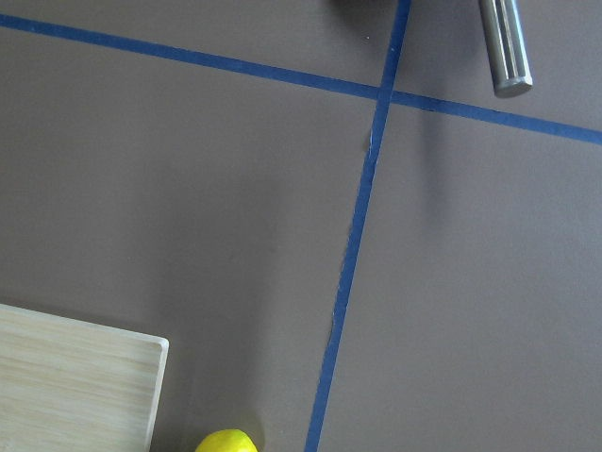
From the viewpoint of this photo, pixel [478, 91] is 348 mm away.
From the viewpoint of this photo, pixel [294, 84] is 350 mm away.
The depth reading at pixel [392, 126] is 349 mm.
